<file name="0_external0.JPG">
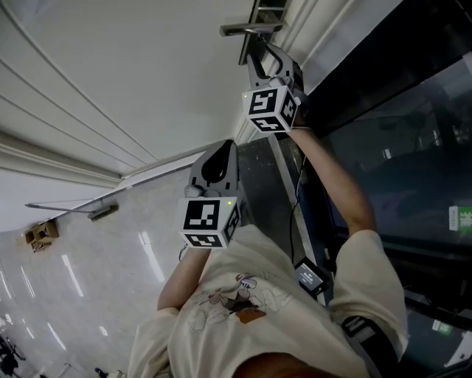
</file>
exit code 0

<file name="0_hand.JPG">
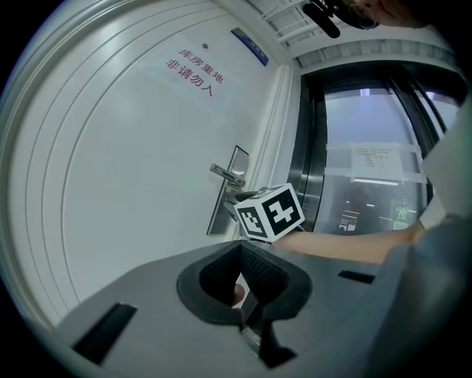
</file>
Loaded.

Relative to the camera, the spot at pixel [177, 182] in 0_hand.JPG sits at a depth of 281 millimetres.
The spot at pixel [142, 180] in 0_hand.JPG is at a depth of 225 millimetres.
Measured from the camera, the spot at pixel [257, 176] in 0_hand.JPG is 439 millimetres away.
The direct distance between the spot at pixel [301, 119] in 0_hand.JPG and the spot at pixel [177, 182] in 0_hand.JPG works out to 889 millimetres.
